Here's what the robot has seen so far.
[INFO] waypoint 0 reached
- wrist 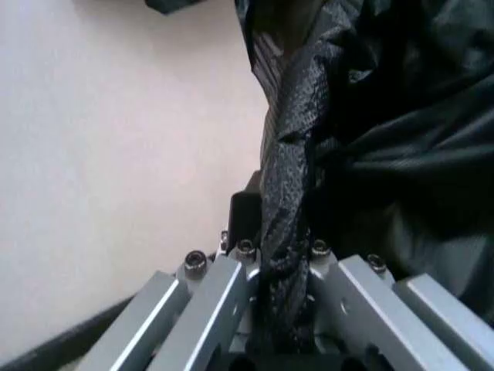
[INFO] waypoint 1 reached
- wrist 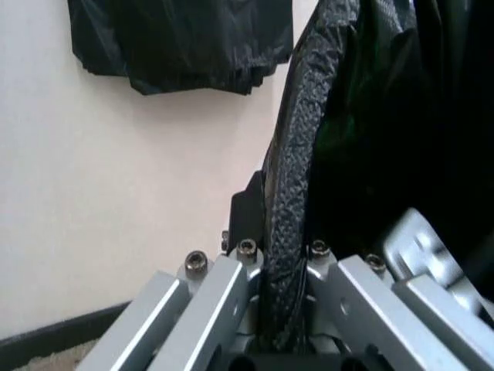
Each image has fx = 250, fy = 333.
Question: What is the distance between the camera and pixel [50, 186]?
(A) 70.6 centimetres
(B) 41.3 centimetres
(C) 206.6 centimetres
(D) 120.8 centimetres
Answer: (B) 41.3 centimetres

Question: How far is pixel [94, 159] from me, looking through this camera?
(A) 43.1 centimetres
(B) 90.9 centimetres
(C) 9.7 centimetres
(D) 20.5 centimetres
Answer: (A) 43.1 centimetres

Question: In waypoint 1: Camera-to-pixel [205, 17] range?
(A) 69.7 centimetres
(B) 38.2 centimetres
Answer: (B) 38.2 centimetres

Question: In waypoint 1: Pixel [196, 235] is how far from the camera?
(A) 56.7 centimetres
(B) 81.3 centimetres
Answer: (A) 56.7 centimetres

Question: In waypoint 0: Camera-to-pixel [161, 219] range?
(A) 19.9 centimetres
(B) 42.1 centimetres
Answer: (B) 42.1 centimetres

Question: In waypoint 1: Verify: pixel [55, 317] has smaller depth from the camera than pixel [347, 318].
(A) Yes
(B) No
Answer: (B) No

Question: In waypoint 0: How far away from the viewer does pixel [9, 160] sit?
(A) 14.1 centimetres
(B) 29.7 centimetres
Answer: (B) 29.7 centimetres

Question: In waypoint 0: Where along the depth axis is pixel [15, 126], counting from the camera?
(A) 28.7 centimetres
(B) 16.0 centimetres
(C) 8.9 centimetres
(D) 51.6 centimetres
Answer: (A) 28.7 centimetres

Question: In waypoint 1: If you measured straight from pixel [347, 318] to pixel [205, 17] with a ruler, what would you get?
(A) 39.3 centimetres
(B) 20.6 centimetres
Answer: (A) 39.3 centimetres

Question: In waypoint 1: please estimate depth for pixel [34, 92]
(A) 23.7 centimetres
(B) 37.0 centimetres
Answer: (B) 37.0 centimetres

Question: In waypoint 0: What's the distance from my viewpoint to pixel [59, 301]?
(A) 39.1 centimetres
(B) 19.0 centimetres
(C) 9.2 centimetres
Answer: (A) 39.1 centimetres

